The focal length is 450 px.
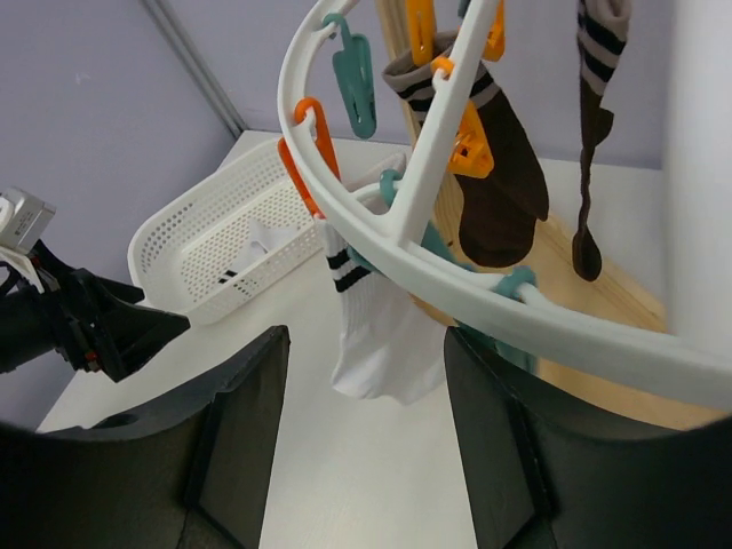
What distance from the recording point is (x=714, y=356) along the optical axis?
0.306ft

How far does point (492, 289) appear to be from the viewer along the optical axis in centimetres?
12.0

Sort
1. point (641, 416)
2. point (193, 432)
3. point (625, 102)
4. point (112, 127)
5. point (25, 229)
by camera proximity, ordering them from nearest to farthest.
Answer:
point (193, 432)
point (25, 229)
point (641, 416)
point (625, 102)
point (112, 127)

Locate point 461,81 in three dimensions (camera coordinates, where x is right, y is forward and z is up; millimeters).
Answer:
(35, 171, 76)

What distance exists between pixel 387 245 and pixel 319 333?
54.2 centimetres

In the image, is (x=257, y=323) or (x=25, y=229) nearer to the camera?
(x=25, y=229)

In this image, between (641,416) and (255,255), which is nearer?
(641,416)

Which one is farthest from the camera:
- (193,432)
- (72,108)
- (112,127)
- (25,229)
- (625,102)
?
(112,127)

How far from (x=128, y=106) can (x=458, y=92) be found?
0.80m

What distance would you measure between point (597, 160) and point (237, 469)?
73.8 centimetres

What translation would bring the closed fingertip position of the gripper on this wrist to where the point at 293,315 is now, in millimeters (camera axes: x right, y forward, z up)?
(-118, 544, -36)

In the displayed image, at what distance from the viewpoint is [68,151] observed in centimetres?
70.8

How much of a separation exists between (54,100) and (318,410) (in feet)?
2.01

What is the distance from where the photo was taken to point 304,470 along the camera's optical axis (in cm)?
56.6

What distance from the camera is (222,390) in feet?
0.30

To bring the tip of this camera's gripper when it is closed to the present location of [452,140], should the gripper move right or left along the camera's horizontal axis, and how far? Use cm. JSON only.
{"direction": "right", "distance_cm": 3.2}

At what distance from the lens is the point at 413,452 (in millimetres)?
543

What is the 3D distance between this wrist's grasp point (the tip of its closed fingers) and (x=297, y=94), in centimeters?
11.1

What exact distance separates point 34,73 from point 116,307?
0.51m

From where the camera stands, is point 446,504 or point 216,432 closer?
point 216,432

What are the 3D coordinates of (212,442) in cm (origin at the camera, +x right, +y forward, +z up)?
(-2.8, 8.0, -2.9)

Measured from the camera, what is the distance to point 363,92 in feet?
0.84

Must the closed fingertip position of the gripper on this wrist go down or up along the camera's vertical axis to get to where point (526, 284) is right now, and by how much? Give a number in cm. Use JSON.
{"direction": "up", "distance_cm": 1.8}

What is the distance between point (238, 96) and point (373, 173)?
1.147ft

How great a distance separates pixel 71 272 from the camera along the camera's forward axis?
0.35m

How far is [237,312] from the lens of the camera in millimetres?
725

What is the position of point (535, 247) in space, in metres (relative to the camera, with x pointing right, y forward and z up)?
(0.234, 0.634, 0.045)
